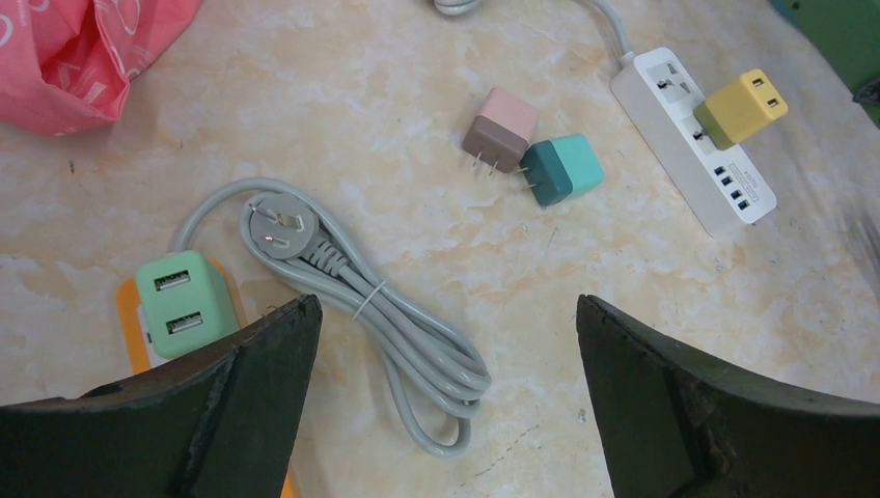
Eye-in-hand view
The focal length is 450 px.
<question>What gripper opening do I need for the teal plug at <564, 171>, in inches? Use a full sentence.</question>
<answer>The width of the teal plug at <564, 171> is 2.0in.</answer>
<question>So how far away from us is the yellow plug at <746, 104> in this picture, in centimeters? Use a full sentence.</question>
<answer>Along the camera's viewing axis, the yellow plug at <746, 104> is 31.6cm out.</answer>
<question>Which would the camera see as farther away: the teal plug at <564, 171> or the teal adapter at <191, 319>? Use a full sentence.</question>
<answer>Between the teal adapter at <191, 319> and the teal plug at <564, 171>, the one that lies farther from the camera is the teal plug.</answer>
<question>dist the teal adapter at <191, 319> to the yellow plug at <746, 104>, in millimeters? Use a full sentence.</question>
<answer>The vector from the teal adapter at <191, 319> to the yellow plug at <746, 104> has a length of 368mm.</answer>
